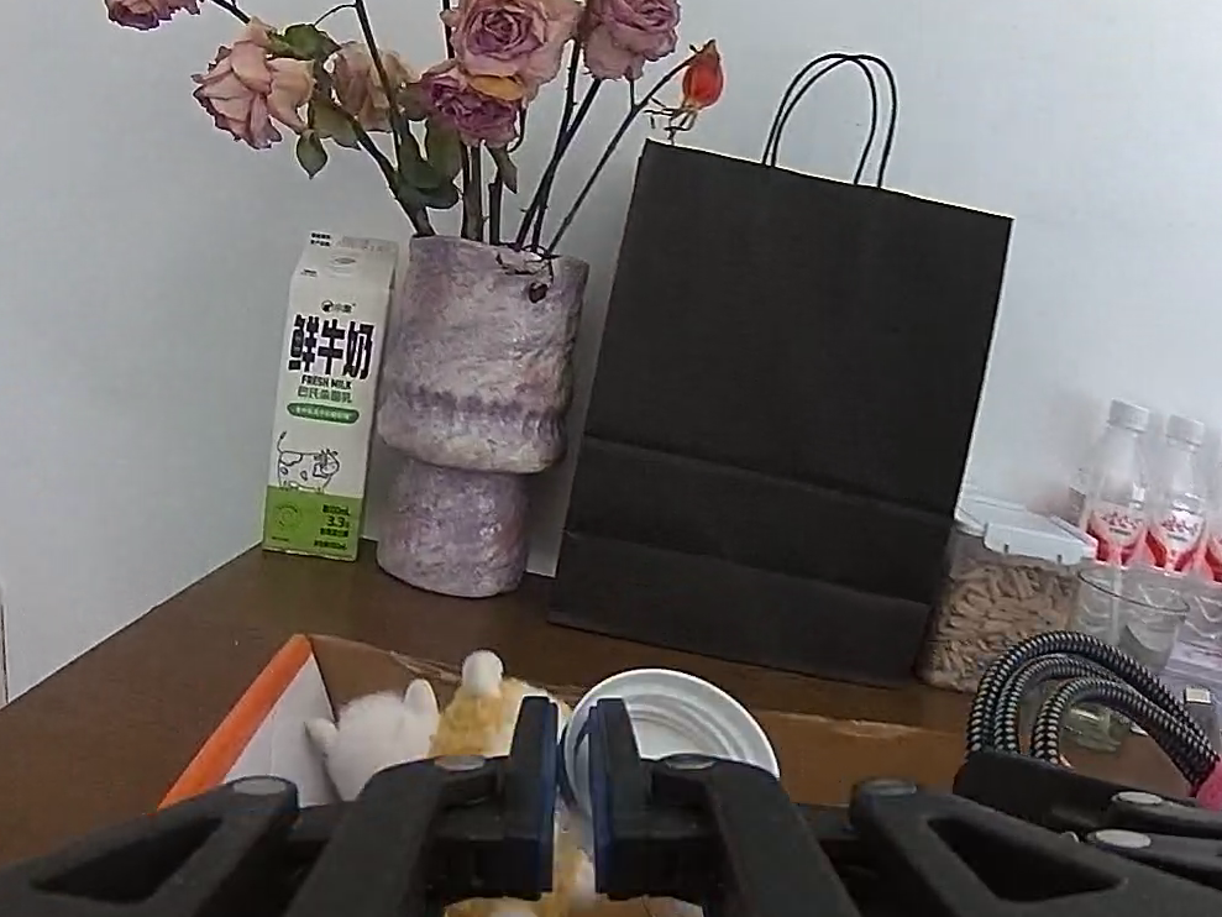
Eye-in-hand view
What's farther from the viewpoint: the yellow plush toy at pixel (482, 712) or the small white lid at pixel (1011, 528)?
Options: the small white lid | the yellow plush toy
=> the small white lid
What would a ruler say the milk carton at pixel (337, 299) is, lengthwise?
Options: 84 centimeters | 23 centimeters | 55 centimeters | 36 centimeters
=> 23 centimeters
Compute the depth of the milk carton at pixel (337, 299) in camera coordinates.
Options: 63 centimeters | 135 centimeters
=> 63 centimeters
